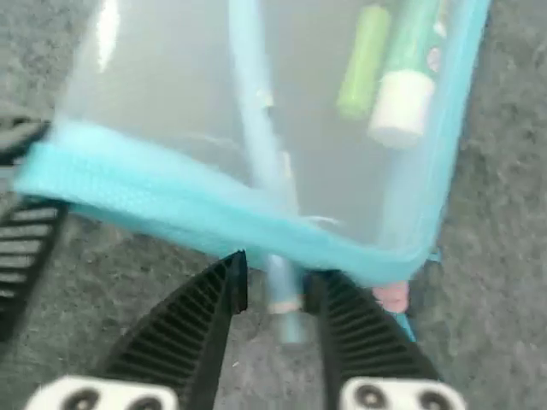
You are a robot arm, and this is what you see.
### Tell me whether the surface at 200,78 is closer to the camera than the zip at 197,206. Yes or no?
No.

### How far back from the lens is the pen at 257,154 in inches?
Estimated at 6.5 in.

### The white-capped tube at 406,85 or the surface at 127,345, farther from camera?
That's the white-capped tube at 406,85.

